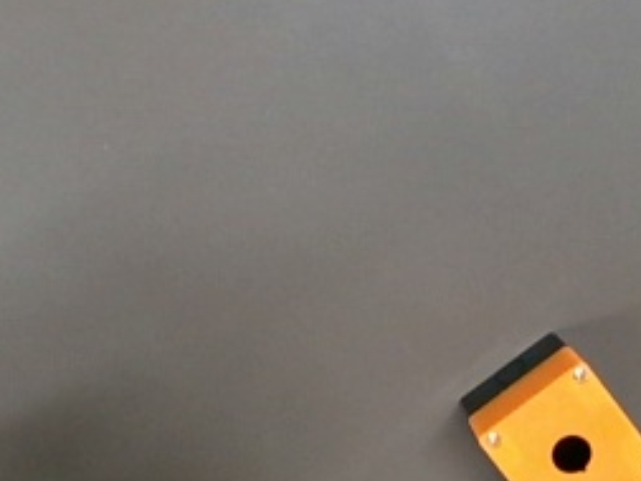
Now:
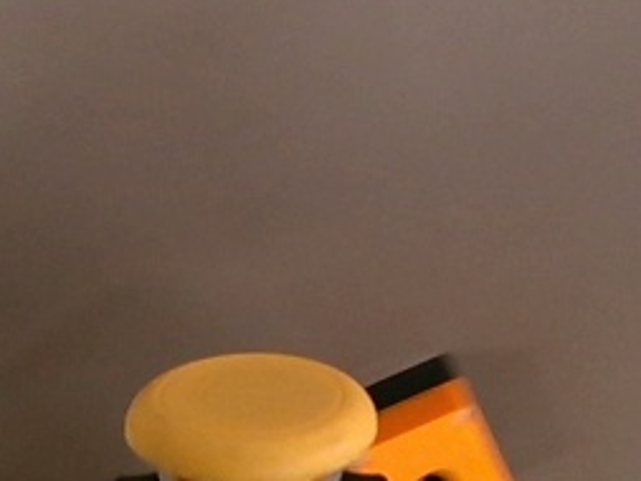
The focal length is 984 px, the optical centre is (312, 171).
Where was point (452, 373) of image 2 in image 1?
[563, 345]
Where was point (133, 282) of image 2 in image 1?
[239, 318]
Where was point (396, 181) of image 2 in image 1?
[464, 169]
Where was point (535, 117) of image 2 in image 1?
[580, 82]
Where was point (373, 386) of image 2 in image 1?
[490, 377]
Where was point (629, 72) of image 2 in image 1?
out of view
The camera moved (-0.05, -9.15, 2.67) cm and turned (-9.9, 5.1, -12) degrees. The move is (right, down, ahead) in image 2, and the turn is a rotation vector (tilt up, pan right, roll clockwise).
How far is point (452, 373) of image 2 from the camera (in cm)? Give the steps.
Same point in image 1: (563, 345)
Lens distortion: small
With the camera's turn undone = (563, 345) rotated by (9.9, -5.1, 12) degrees = (446, 210)
Parallax in y = 210 - 373 = -163 px
Pixels from centre = 210 - 171 = 39 px
Depth = (focal length * move down - pixels from centre * move ahead) / parallax = (984 * (-9.15) - 39 * 2.67) / (-163) = (-9003.6 - 104.13) / (-163) = -9107.73 / (-163) = 55.9 cm
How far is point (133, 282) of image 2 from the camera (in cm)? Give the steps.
Same point in image 1: (239, 318)
Lens distortion: small
With the camera's turn undone = (239, 318) rotated by (9.9, -5.1, 12) degrees = (140, 121)
Parallax in y = 121 - 282 = -161 px
Pixels from centre = 121 - 171 = -50 px
Depth = (focal length * move down - pixels from centre * move ahead) / parallax = (984 * (-9.15) - (-50) * 2.67) / (-161) = (-9003.6 - (-133.5)) / (-161) = -8870.1 / (-161) = 55.1 cm
